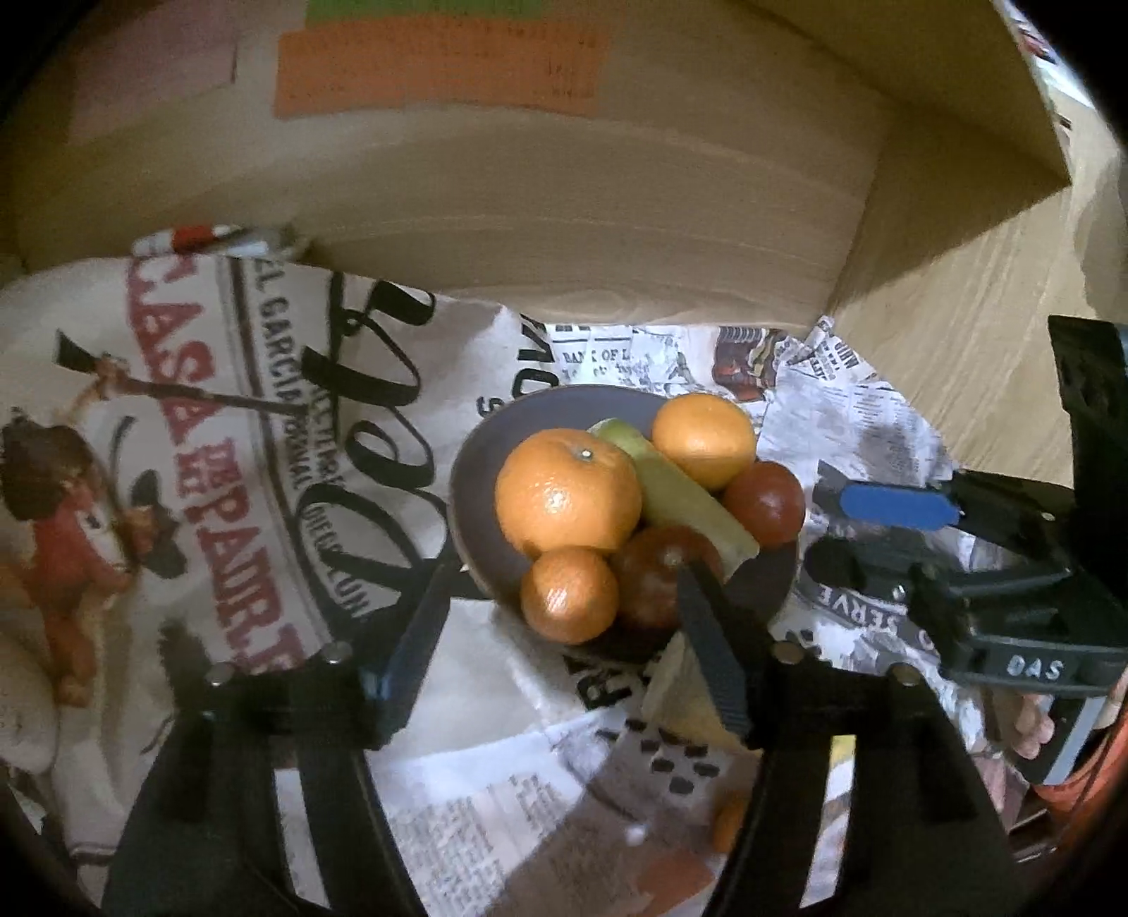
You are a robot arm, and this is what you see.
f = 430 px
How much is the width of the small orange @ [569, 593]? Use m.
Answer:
0.04
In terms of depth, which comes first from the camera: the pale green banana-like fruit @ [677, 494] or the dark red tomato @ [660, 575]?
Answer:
dark red tomato
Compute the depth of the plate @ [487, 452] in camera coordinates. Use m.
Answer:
0.24
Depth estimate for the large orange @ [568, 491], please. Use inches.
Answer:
7
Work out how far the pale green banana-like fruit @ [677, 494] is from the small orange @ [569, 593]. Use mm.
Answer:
84
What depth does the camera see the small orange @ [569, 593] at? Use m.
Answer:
0.15
